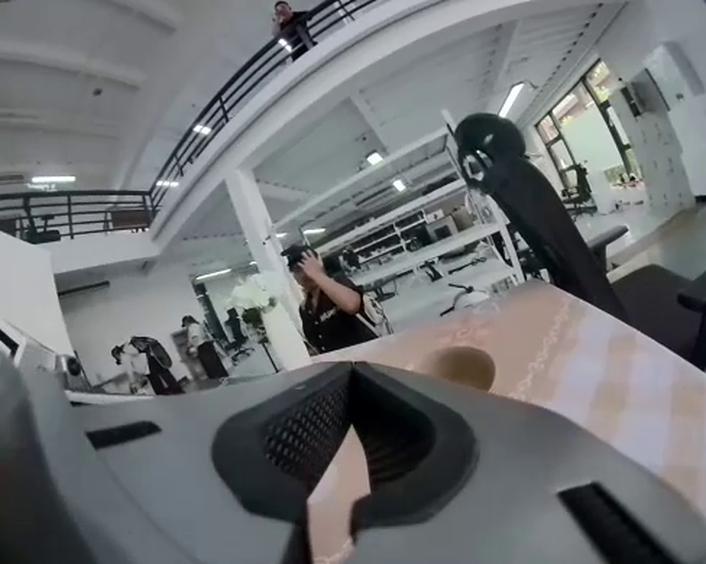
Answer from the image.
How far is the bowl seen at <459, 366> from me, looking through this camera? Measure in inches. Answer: The camera is 9.2 in from the bowl seen at <459, 366>.
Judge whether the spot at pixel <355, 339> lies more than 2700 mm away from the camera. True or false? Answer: False.
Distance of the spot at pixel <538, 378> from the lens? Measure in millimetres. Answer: Maybe 188 mm.
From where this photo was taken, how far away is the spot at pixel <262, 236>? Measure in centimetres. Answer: I'd estimate 211.2 cm.
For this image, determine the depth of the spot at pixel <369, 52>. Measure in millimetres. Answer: 1235 mm from the camera.
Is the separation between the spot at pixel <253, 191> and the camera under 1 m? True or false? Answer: False.
